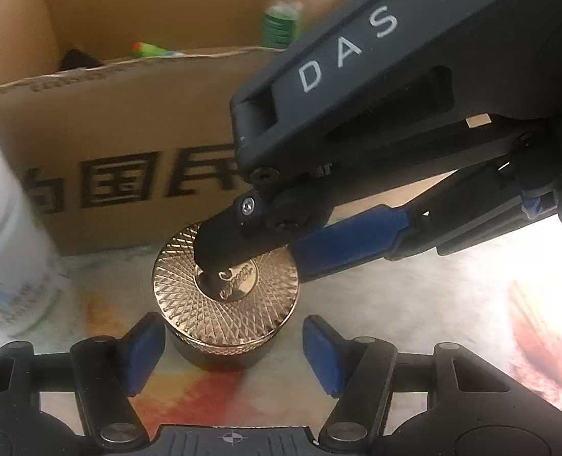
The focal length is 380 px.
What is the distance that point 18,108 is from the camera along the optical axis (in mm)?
111

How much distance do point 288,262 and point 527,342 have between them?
0.201 metres

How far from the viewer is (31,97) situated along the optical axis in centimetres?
11.0

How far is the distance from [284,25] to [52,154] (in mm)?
234

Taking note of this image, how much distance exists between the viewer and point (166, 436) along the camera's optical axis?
59 millimetres

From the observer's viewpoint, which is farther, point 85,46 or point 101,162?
point 85,46

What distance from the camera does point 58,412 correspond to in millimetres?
161

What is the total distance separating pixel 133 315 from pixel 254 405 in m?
0.083

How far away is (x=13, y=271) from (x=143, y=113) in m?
0.075

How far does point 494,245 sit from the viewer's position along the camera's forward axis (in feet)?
0.898

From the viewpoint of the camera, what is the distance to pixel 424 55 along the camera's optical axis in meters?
0.055

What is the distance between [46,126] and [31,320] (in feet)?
0.261

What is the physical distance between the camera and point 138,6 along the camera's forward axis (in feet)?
0.912

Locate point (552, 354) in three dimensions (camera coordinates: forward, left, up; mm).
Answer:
(226, -208, -92)

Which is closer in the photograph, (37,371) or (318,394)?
(37,371)

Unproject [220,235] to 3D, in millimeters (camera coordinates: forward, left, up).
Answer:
(122, 19, -2)

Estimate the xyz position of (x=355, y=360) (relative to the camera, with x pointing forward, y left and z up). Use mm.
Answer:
(98, -21, -35)

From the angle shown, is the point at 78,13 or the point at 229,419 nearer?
the point at 229,419

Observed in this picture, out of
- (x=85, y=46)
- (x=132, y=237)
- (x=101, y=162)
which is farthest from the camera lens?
(x=85, y=46)

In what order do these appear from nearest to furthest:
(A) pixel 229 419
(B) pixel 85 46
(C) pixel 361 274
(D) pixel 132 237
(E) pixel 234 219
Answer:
1. (E) pixel 234 219
2. (A) pixel 229 419
3. (D) pixel 132 237
4. (C) pixel 361 274
5. (B) pixel 85 46

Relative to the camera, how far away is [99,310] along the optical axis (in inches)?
7.78

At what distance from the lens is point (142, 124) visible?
137mm

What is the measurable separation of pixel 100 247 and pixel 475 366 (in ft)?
0.638
